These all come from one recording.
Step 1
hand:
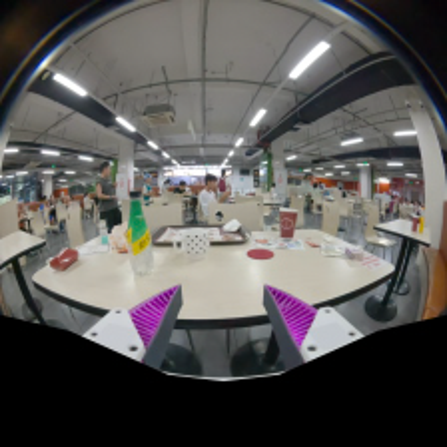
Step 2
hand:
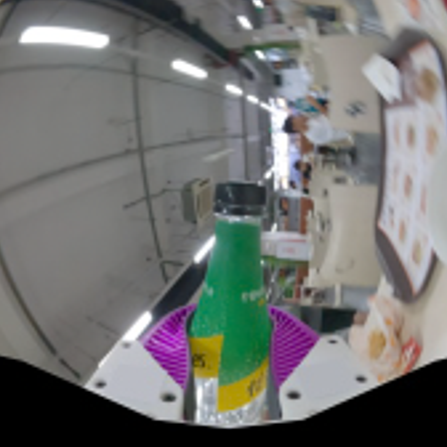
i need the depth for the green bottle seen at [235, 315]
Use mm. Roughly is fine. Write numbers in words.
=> one hundred two millimetres
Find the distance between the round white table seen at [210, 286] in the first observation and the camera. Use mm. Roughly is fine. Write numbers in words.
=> three hundred seventy-one millimetres
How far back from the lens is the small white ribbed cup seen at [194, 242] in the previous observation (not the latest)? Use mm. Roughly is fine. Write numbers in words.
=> four hundred ninety-nine millimetres
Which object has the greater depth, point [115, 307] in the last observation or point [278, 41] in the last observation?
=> point [278, 41] in the last observation
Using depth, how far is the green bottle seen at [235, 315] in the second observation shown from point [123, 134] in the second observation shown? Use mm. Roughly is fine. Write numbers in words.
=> three thousand seven hundred eighty-eight millimetres
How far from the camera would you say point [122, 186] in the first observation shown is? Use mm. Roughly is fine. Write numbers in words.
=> six thousand five hundred twenty-eight millimetres
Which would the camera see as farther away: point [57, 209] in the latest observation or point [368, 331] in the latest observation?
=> point [57, 209] in the latest observation
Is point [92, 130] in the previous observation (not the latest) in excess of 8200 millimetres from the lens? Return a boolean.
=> false
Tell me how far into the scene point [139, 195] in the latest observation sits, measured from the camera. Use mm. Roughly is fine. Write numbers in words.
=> three thousand nine hundred ninety-eight millimetres
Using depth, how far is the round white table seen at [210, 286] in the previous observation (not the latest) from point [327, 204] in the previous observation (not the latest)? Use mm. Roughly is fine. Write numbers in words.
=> one thousand seven hundred twenty-five millimetres
